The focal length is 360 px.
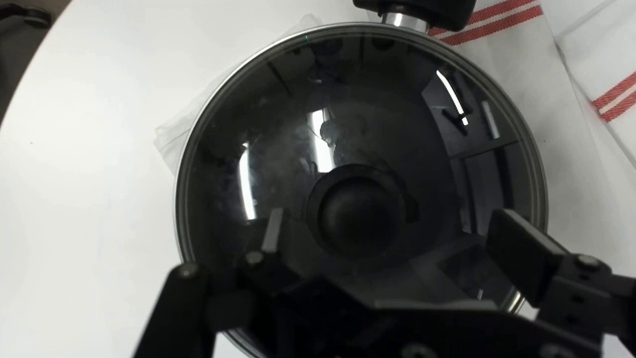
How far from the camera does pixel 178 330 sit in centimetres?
8.5

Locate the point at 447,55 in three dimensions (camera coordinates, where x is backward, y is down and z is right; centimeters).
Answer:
(-24.1, -8.3, 8.5)

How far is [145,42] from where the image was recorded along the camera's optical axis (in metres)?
0.370

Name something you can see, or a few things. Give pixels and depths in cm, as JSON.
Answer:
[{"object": "pot through shiny metal collars", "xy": [405, 21], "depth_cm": 24.6}]

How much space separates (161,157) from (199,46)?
0.118 m

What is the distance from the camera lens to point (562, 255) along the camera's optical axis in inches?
4.79

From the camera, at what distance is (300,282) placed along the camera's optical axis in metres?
0.098

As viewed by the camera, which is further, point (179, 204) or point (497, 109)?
point (179, 204)

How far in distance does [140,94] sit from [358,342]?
1.214 ft

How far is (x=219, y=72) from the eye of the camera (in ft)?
1.196

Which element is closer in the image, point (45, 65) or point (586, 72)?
point (586, 72)

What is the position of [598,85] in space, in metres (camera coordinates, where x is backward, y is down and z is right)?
(-0.344, -0.090, 0.263)

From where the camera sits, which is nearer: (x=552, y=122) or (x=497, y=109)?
(x=497, y=109)

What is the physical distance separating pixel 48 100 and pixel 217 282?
0.384 metres

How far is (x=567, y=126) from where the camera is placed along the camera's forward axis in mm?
346

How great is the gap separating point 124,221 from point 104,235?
0.088ft

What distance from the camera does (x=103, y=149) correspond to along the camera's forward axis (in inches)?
14.76

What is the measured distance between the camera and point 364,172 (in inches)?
8.14
